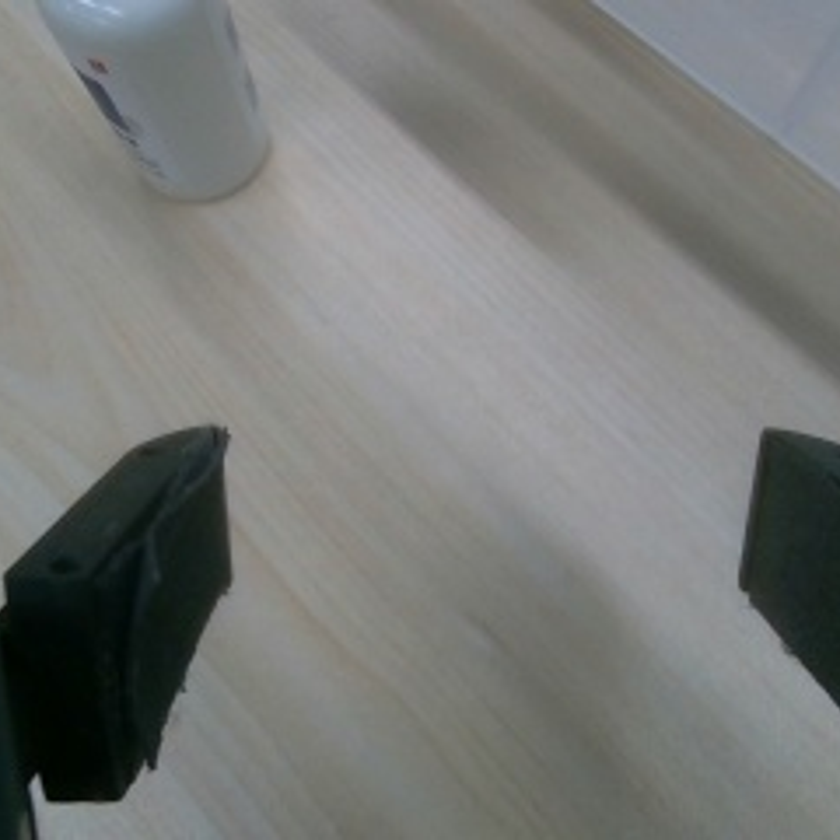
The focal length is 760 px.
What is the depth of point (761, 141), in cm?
17.0
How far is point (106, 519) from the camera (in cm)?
7.3
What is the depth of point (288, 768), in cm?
13.7
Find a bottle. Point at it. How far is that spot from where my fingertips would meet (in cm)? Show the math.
Where the fingertips would meet: at (475, 464), depth: about 11.2 cm
Bottle: at (166, 78), depth: about 13.5 cm
Forward = object depth - fingertip depth = 13.5 - 11.2 = 2.3 cm
Right of the fingertips: about -5.3 cm
Down from the fingertips: about -6.7 cm
Total distance = sqrt(forward^2 + right^2 + down^2) = sqrt(2.3^2 + (-5.3)^2 + (-6.7)^2) = 8.8 cm
